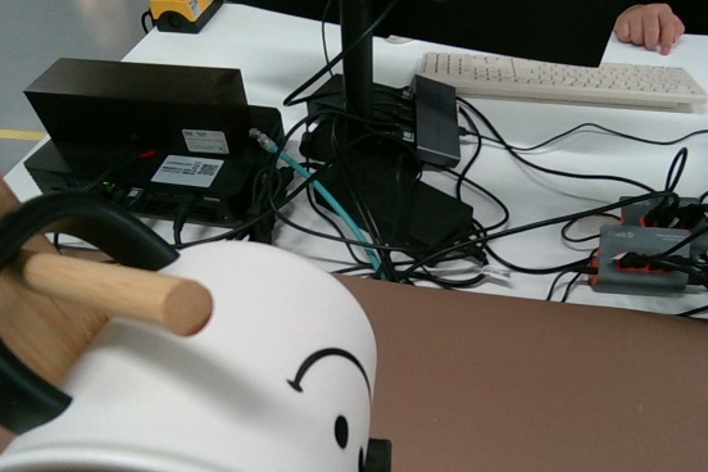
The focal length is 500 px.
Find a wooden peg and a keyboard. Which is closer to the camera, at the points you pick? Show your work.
Wooden peg: at (118, 293), depth ≈ 9.3 cm
Keyboard: at (561, 80), depth ≈ 76.5 cm
Comparison: 9.3 < 76.5
Closer to the camera: wooden peg
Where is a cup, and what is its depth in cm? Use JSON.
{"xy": [190, 372], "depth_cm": 11.2}
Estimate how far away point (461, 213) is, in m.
0.565
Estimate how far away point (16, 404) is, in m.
0.101
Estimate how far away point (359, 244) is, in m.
0.523
